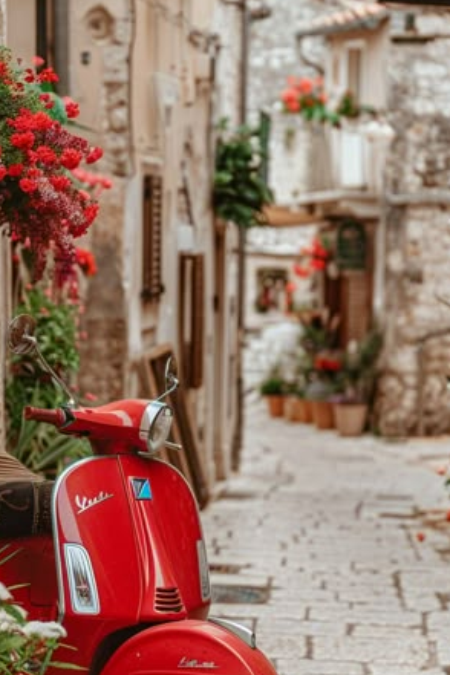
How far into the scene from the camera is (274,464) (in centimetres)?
4070

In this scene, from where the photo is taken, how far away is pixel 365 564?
22897mm

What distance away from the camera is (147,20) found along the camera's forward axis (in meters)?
25.2

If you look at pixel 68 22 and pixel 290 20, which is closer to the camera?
pixel 68 22

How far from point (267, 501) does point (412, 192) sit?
62.1 ft

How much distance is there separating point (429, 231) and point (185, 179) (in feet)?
67.4

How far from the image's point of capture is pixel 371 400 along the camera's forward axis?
50.9 metres

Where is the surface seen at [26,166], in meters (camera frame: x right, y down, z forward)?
(-0.63, -0.54, 10.61)

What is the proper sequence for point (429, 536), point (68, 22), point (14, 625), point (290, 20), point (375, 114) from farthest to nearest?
1. point (290, 20)
2. point (375, 114)
3. point (429, 536)
4. point (68, 22)
5. point (14, 625)

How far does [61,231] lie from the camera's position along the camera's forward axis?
448 inches

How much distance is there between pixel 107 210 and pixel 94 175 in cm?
242

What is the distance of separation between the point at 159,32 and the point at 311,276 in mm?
37509

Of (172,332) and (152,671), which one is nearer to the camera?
(152,671)

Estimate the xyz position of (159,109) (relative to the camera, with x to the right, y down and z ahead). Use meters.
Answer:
(-0.50, -1.76, 25.95)

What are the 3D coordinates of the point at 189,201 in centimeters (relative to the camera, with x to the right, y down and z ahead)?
(-32, -121, 2998)

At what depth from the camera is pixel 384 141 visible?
164ft

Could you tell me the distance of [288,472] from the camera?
39.0 metres

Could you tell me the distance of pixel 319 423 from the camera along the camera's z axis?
5226 cm

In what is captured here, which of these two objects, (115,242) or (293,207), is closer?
(115,242)

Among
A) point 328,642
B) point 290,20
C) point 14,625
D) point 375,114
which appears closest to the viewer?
point 14,625

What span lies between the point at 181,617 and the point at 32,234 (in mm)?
1598

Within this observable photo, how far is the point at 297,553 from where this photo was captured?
23.8 m

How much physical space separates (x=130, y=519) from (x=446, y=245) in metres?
39.8
